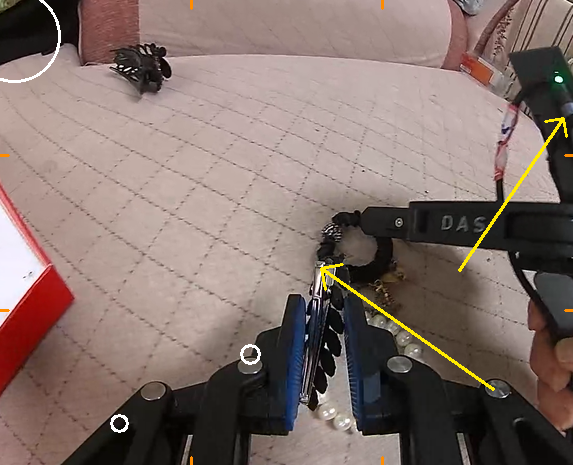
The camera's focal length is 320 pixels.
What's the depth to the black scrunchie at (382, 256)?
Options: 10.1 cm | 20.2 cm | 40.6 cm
20.2 cm
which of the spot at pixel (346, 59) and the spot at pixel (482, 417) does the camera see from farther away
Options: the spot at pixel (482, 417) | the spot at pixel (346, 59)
the spot at pixel (346, 59)
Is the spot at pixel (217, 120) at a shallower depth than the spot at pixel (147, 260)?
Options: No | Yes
No
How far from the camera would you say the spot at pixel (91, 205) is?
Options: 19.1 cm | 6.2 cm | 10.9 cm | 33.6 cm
19.1 cm
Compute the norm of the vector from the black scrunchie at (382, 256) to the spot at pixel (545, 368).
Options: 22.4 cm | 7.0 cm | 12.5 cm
12.5 cm
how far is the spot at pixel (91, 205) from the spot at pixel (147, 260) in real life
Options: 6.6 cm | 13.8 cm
6.6 cm
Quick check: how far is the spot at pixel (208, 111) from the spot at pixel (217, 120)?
1.8 cm
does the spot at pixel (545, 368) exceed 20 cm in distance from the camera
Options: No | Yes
No
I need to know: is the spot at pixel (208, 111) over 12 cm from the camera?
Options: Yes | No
Yes
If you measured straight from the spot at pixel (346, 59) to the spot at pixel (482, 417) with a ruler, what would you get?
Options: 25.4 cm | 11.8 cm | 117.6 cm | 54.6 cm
54.6 cm
